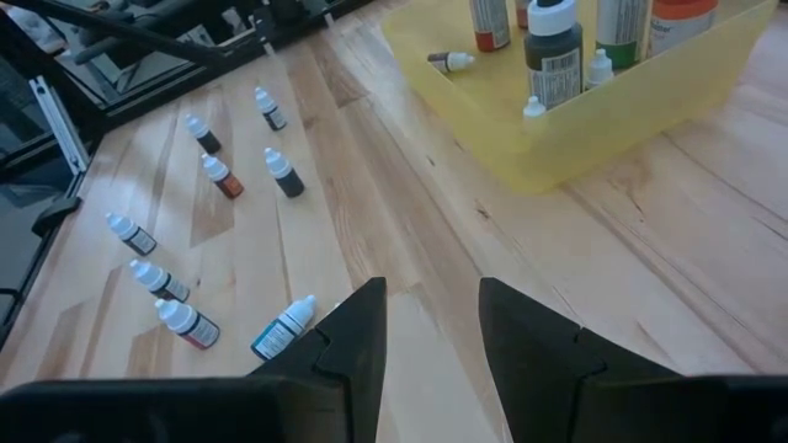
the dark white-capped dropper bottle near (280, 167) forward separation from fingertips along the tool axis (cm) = 23.8
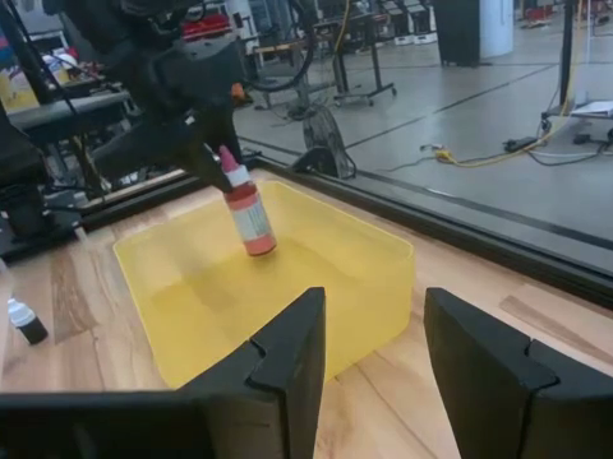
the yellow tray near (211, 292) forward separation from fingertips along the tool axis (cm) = 27.8
